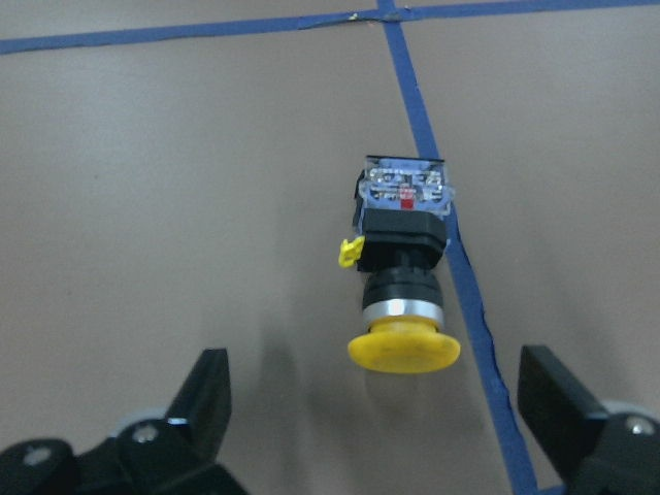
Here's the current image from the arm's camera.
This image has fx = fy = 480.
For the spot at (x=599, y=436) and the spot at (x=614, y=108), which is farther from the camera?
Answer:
The spot at (x=614, y=108)
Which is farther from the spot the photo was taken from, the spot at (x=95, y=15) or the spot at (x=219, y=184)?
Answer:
The spot at (x=95, y=15)
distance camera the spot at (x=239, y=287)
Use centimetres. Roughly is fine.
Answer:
19 cm
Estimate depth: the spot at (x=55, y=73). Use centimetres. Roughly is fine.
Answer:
23 cm
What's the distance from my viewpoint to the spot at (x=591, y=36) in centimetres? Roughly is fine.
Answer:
27 cm
